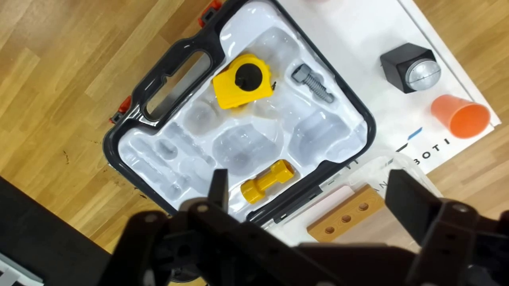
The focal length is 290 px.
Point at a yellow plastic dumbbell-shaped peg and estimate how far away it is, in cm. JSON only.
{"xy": [267, 181], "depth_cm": 35.1}
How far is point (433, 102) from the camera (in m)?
0.349
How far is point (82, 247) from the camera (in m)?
1.559
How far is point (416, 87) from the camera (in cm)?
28.2
